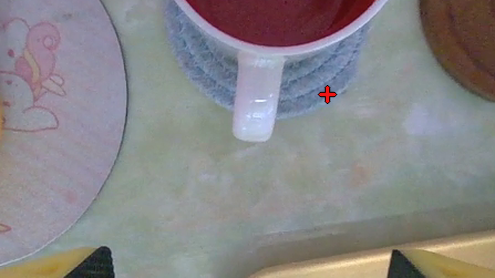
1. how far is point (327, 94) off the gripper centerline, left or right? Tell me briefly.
Best guess: 1.5 inches right.
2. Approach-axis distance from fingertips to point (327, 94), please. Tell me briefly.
5.0 inches in the pointing direction.
